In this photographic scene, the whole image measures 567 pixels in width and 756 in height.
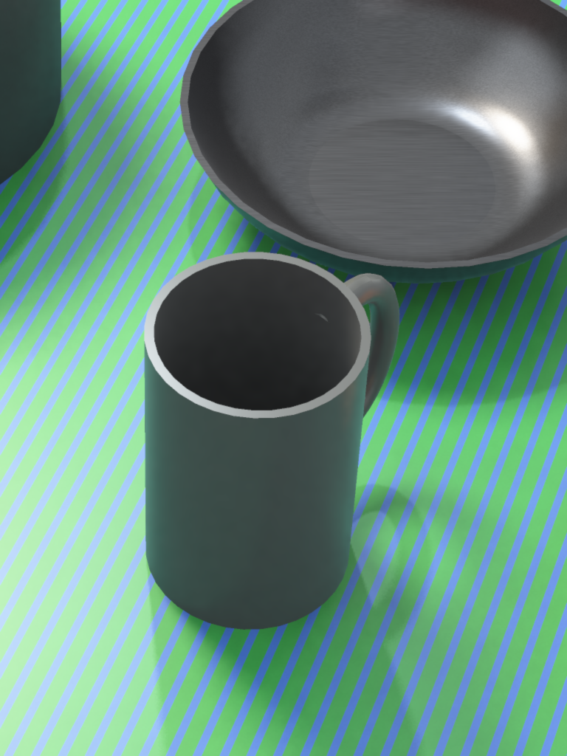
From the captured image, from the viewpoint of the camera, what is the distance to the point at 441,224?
90.0 centimetres

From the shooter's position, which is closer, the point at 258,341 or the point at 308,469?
the point at 308,469

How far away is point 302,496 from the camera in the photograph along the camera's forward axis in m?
0.725

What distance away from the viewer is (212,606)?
2.512 feet

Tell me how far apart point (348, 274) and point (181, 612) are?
0.173 metres

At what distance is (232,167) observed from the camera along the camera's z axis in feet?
2.933

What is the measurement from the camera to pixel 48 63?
905mm

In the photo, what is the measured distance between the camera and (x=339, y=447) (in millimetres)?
720

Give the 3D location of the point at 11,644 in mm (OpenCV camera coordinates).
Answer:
(-90, 89, 764)

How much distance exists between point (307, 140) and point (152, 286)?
100 mm

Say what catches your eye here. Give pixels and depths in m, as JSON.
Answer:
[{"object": "mug", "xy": [258, 473], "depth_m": 0.711}]

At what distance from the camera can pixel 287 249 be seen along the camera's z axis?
2.930 feet

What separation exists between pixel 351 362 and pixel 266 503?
55mm

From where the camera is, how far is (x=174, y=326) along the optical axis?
0.740 metres

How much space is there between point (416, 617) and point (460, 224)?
0.189m

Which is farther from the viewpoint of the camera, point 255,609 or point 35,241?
point 35,241

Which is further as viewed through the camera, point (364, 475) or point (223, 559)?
point (364, 475)

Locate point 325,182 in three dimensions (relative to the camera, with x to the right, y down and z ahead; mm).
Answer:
(17, -78, 914)
